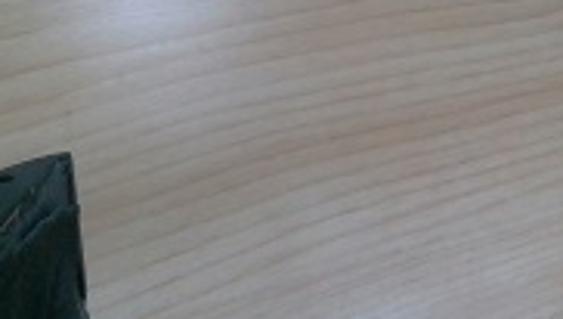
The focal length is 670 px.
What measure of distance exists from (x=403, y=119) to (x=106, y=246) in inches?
3.26

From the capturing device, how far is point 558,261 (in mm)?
155

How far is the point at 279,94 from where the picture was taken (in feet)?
0.57

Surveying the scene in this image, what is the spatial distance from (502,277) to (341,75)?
0.07m

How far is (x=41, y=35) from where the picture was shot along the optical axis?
17.3 centimetres

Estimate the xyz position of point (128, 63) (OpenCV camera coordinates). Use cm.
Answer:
(-3.9, -2.4, 17.2)

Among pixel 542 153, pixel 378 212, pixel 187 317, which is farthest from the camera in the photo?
pixel 542 153

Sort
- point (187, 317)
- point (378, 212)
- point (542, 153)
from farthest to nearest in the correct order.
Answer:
point (542, 153) > point (378, 212) > point (187, 317)

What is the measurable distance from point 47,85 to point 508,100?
0.403 feet

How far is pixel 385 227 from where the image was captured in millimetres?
152

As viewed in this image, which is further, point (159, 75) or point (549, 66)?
point (549, 66)

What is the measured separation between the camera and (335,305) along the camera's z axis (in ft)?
0.45

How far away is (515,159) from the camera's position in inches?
6.83

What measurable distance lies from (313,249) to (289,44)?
6.6 cm

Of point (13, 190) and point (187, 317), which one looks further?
point (187, 317)

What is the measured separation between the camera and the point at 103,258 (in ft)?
0.45

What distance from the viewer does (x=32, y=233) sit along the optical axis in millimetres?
81

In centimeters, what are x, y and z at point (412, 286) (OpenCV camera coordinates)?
(2.8, 2.7, 14.3)

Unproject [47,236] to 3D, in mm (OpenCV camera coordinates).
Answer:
(-29, 10, 85)

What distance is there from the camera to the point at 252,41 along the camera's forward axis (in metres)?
0.18

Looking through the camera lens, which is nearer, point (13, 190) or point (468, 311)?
point (13, 190)

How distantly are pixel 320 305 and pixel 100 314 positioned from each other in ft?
0.14

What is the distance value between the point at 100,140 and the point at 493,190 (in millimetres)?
95
